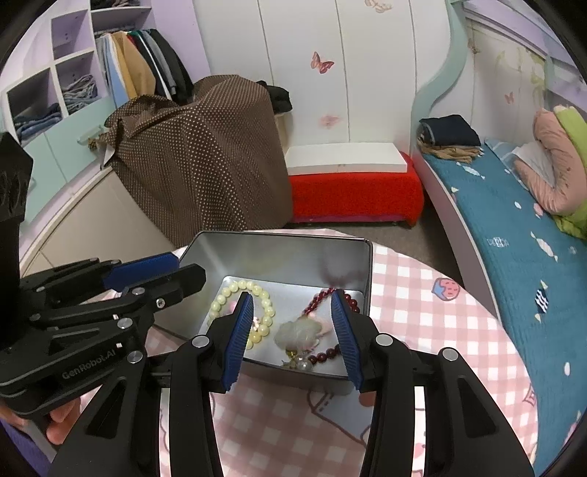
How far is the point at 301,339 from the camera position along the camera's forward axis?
0.169 meters

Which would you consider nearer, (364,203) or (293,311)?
(293,311)

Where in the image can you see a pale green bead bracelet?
(257,294)

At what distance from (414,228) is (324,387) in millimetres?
1295

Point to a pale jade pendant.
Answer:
[295, 335]

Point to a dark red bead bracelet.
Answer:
[323,297]

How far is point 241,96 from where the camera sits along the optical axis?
68.4cm

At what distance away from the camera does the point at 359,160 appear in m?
1.053

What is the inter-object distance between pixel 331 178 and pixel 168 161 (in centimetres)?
73.6

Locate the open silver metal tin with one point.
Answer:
[279,253]

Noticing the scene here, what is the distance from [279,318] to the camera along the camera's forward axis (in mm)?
192

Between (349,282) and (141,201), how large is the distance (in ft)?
3.076

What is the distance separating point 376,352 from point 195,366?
0.064 metres

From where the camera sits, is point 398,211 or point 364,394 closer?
point 364,394

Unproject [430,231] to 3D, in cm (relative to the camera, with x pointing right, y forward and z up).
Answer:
(82.7, 114.6, 7.5)

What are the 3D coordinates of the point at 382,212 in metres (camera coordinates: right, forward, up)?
(0.502, 1.142, 0.168)

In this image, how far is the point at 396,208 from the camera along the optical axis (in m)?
1.105

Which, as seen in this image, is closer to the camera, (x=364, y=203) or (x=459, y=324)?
(x=459, y=324)

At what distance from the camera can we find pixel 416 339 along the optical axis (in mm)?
154

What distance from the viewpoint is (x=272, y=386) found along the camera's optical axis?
152mm

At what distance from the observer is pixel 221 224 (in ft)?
2.439
